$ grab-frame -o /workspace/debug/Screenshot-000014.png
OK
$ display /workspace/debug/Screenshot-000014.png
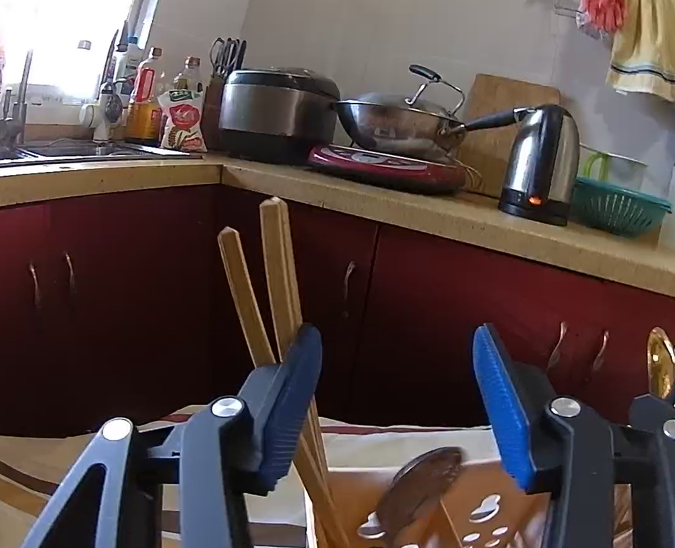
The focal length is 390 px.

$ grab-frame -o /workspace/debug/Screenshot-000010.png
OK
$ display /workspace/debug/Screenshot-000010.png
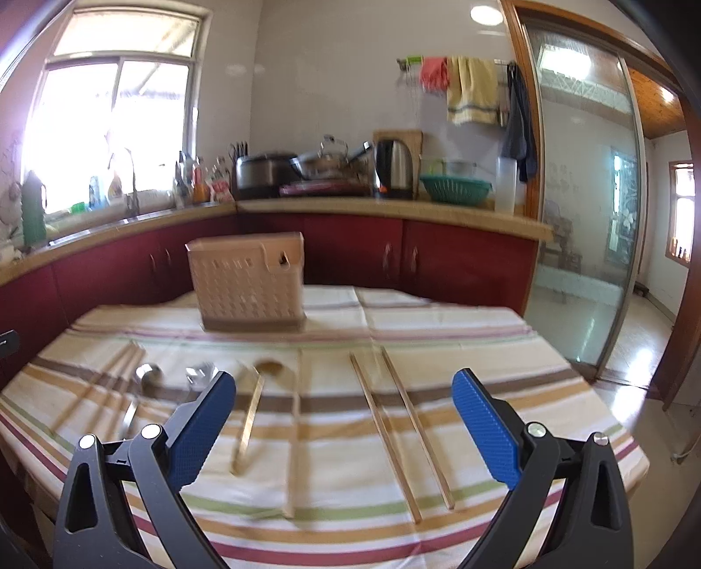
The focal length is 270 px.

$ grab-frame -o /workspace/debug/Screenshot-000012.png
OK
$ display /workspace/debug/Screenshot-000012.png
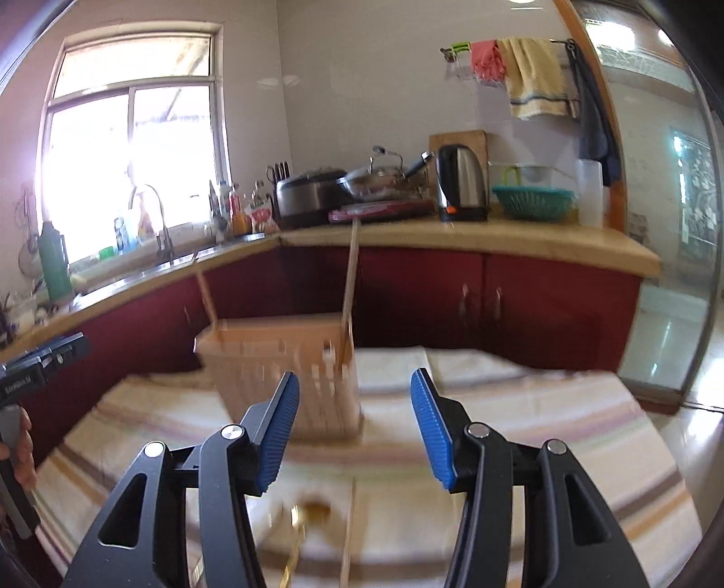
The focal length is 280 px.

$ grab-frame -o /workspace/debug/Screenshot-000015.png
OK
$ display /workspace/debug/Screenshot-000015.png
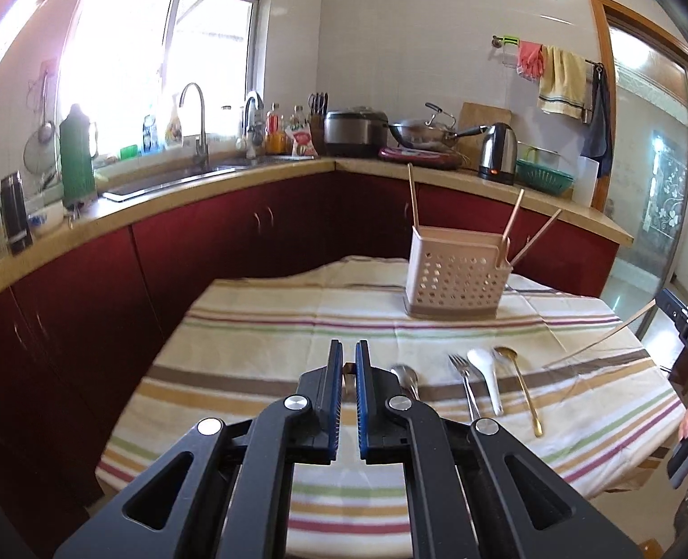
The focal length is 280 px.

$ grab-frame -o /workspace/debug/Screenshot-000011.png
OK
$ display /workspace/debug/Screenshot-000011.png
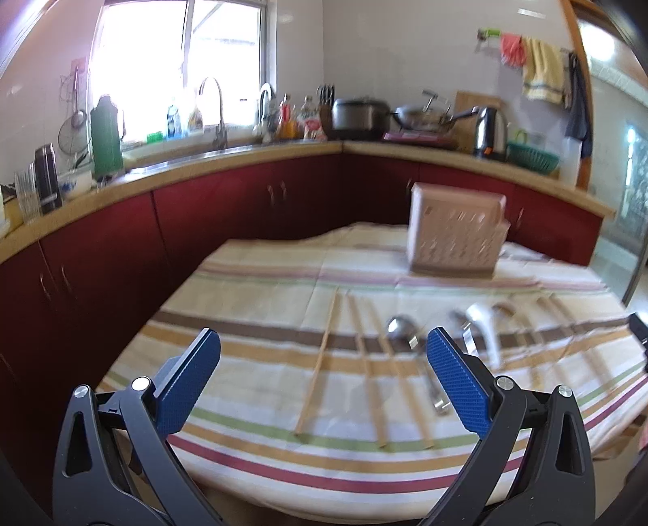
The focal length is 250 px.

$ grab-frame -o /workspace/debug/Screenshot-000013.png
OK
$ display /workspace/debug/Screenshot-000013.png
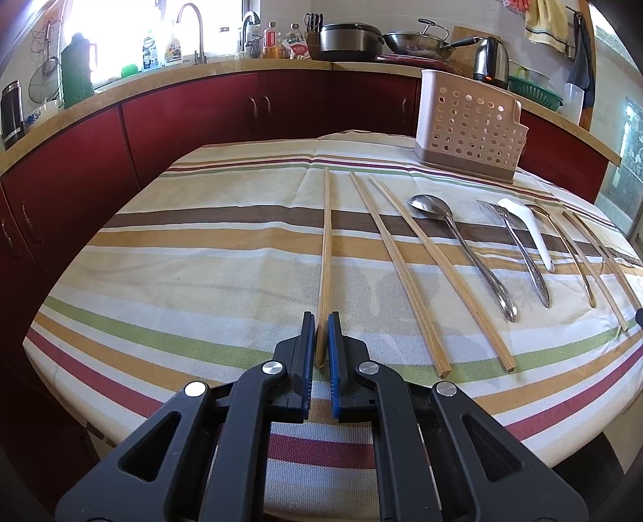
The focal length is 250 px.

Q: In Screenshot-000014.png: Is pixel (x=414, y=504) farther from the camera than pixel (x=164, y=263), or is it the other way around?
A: Pixel (x=164, y=263)
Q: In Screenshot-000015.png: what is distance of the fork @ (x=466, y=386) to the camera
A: 12.8 in
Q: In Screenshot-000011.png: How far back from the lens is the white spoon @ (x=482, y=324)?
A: 11.1 in
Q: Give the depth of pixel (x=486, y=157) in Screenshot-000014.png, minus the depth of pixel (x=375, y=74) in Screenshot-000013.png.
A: 10.0 in
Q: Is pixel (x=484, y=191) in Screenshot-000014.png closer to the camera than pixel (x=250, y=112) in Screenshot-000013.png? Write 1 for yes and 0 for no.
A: 0
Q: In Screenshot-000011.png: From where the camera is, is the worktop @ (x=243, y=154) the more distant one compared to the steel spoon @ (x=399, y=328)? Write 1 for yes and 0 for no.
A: 1
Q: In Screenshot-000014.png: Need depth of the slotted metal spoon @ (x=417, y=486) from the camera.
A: 5.2 in
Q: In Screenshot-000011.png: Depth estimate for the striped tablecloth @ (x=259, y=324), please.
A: 12.5 in
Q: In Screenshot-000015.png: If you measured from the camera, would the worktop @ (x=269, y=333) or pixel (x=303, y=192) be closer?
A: The worktop @ (x=269, y=333)
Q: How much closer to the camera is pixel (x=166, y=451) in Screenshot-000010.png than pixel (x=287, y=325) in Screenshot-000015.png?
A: 14.7 in
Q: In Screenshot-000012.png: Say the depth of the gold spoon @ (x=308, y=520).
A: 8.4 in
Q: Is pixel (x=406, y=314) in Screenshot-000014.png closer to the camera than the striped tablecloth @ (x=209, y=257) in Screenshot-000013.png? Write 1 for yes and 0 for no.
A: 0
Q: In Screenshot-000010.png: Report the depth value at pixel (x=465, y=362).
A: 13.5 in
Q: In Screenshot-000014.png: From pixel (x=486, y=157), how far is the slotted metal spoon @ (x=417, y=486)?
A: 38.6 in
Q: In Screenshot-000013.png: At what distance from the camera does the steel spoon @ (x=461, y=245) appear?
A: 7.1 in
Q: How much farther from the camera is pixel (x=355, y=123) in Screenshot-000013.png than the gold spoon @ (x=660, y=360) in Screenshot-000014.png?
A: 29.5 in
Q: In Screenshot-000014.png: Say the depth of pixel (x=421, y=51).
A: 40.3 in
